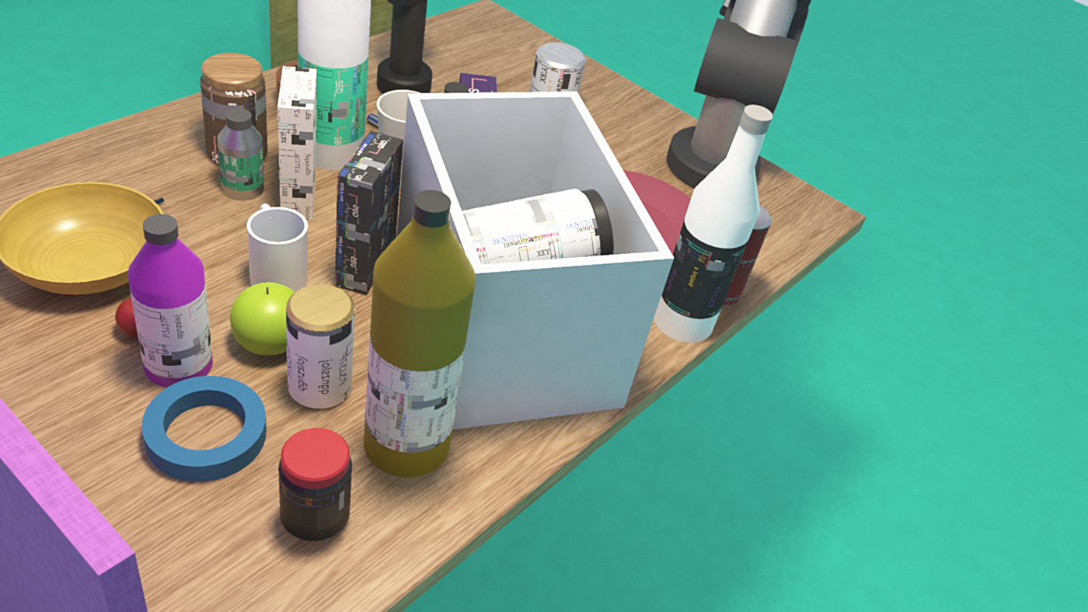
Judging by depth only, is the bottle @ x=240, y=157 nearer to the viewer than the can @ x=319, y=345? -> No
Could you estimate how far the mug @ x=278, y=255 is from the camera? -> Approximately 106.6 cm
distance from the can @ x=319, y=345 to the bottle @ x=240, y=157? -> Approximately 36.7 cm
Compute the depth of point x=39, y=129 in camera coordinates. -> Approximately 260.8 cm
